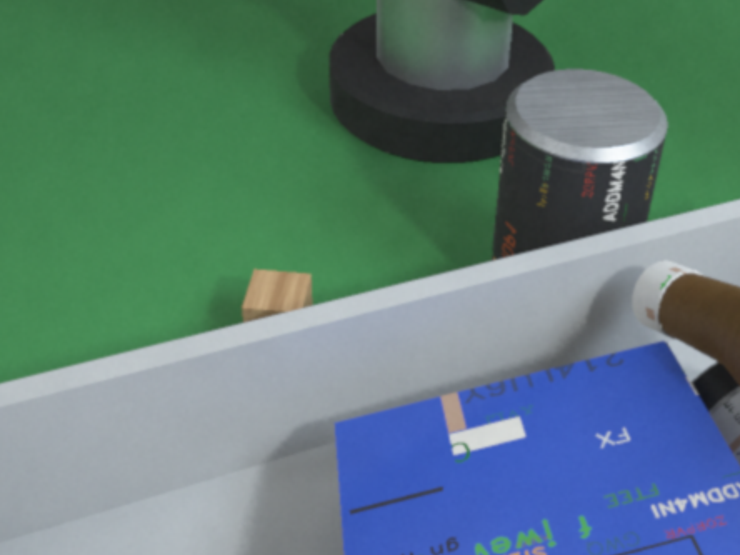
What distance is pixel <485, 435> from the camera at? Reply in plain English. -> The camera depth at pixel <485, 435> is 15.7 inches.
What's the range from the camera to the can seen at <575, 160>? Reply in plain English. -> The z-distance from the camera to the can seen at <575, 160> is 17.9 inches.
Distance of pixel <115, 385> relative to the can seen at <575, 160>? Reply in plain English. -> As the crow flies, the can seen at <575, 160> to pixel <115, 385> is 8.1 inches.
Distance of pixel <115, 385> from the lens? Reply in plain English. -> Pixel <115, 385> appears at a camera distance of 16.0 inches.
